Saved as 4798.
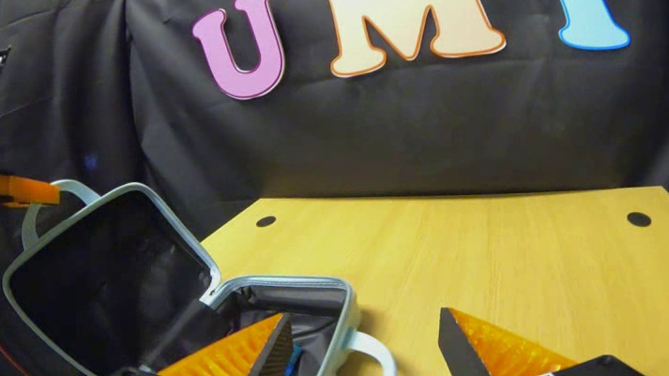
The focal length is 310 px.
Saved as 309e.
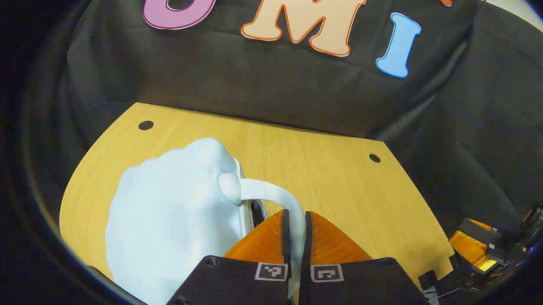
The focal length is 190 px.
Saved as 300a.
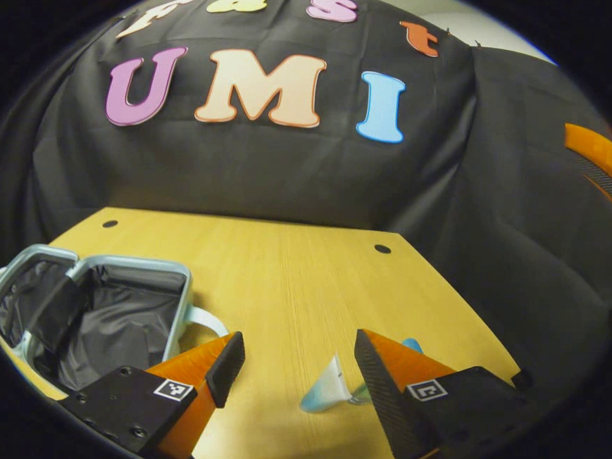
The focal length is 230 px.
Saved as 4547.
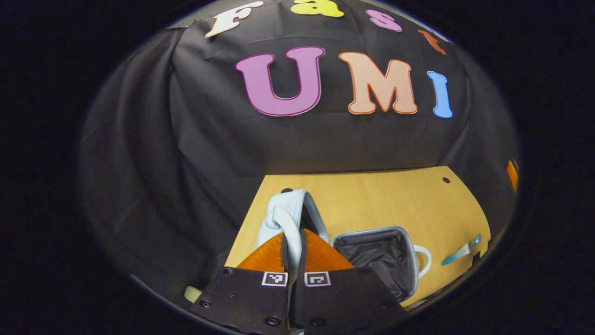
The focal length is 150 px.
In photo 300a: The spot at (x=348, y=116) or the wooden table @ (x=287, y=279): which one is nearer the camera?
The wooden table @ (x=287, y=279).
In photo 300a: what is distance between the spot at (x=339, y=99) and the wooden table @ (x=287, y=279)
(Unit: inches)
21.9 inches.
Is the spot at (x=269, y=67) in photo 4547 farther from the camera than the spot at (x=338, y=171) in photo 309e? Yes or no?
No.
